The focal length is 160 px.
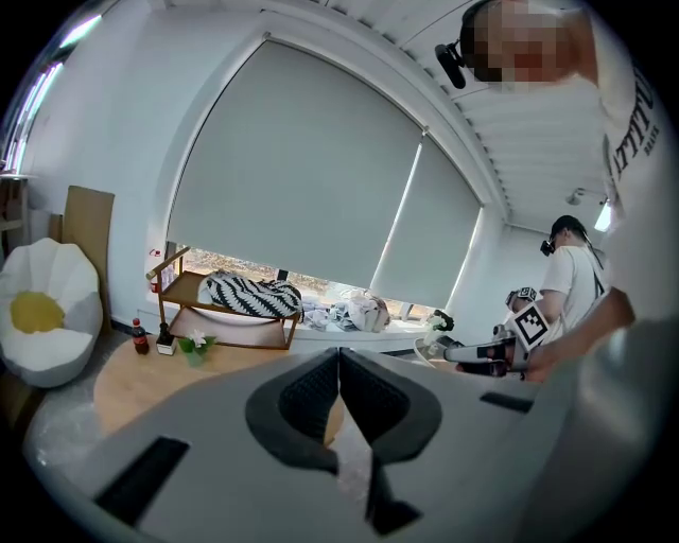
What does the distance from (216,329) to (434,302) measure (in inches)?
99.58

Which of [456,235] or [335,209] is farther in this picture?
[456,235]

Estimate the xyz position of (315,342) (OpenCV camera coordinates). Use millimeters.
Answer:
(-202, 610, 1276)

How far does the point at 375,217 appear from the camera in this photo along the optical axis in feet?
4.40

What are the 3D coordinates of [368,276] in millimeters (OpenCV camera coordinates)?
(279, 60, 1511)

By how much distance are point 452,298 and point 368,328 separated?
1.81 metres

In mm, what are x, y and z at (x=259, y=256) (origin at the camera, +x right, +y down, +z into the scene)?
(-577, -101, 1080)

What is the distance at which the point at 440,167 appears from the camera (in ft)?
4.77

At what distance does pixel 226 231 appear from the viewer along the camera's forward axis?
941 mm

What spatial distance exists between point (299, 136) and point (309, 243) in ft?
2.60

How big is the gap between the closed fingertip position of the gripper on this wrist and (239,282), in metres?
0.83

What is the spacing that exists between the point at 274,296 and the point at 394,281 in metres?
1.30

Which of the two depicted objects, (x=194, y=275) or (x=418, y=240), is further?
(x=418, y=240)

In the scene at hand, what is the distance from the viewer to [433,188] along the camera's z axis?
4.906 feet

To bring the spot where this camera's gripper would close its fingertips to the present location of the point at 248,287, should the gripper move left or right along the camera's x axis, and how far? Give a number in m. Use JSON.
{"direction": "left", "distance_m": 0.503}

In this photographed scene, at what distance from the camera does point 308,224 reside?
3.760ft

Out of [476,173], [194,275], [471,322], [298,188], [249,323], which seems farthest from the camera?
[471,322]

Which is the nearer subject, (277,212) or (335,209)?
(277,212)

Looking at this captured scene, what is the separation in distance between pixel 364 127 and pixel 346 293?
1498mm

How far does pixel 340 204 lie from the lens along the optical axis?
1.19 meters

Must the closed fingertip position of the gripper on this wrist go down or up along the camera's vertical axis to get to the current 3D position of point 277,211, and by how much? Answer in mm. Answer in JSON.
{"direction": "up", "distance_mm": 462}

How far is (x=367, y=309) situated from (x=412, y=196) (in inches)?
46.38

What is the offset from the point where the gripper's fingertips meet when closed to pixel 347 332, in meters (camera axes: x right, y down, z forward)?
(0.063, 0.502, 1.253)

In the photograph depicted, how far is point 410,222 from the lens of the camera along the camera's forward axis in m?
1.51

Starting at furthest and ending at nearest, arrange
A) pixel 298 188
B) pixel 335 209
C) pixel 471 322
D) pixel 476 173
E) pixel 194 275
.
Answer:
pixel 471 322
pixel 476 173
pixel 335 209
pixel 298 188
pixel 194 275

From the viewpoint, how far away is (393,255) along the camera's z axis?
1547 mm

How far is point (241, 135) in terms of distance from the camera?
770mm
